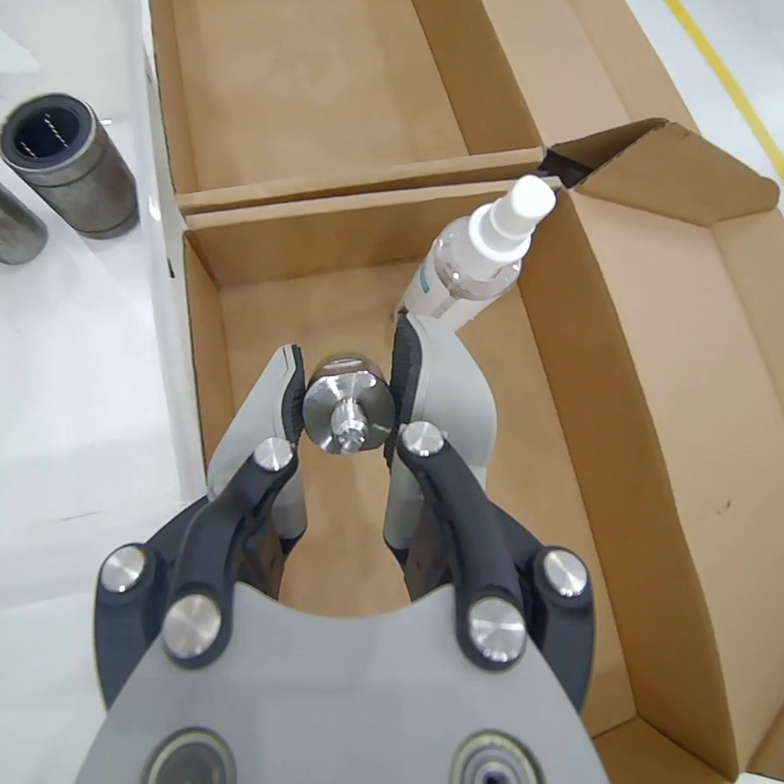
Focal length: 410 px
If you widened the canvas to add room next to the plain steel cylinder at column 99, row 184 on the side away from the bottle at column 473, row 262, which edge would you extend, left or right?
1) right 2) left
2
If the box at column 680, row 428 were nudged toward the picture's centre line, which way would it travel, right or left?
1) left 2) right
1
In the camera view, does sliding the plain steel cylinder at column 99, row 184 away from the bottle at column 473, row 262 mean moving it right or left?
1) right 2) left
2
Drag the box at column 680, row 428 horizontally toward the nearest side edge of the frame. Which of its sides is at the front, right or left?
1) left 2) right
2
